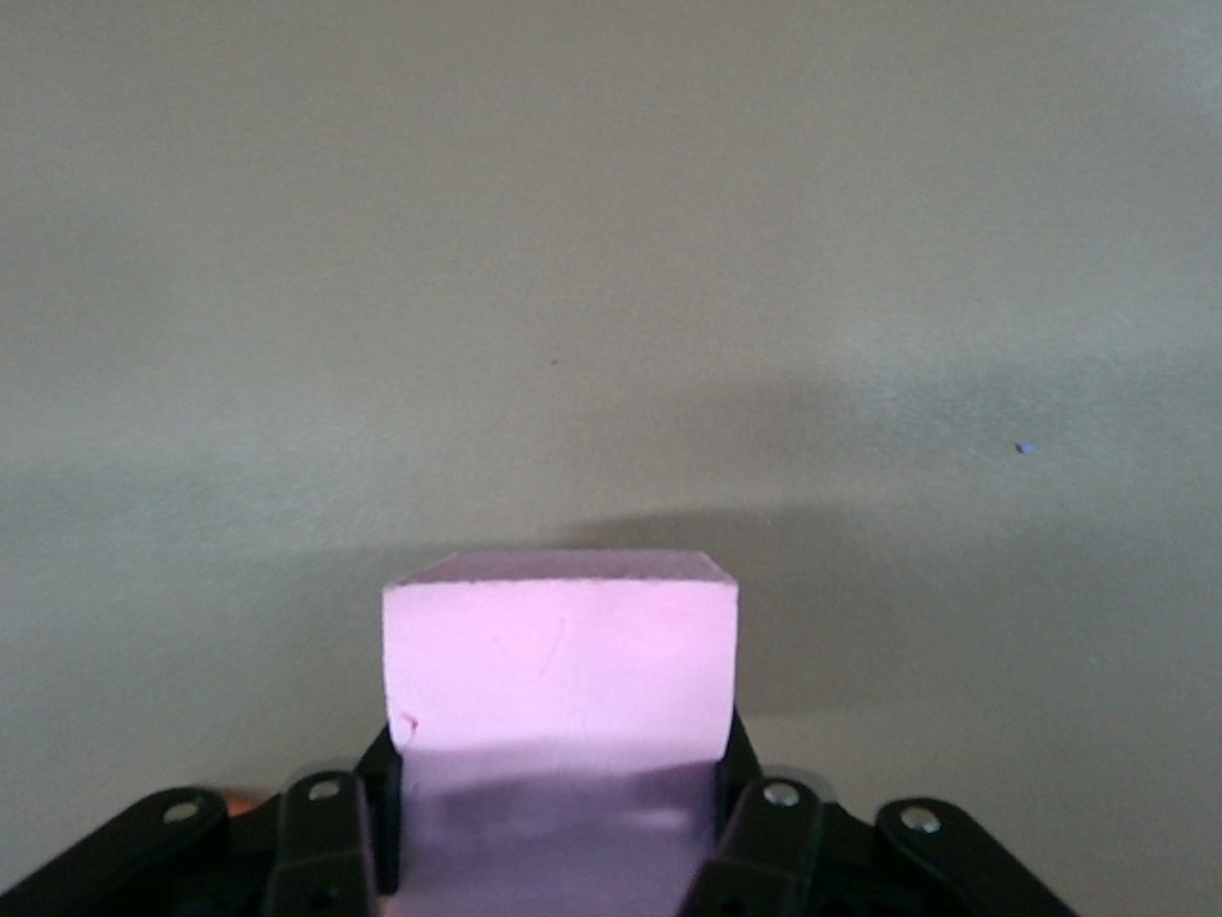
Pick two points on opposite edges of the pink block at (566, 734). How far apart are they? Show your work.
True size: about 5.8 cm
Endpoints: (392, 734), (726, 734)
Size in pixels = 726 - 392 = 334 px
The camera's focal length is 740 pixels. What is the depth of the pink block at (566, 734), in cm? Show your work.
Depth = focal length * true size / size in pixels = 740 * 5.8 / 334 = 12.9 cm
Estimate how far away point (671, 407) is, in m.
0.239
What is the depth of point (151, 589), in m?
0.240
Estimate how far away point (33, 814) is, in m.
0.241
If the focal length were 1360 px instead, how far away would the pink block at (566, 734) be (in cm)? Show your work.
Depth = focal length * true size / size in pixels = 1360 * 5.8 / 334 = 23.6 cm
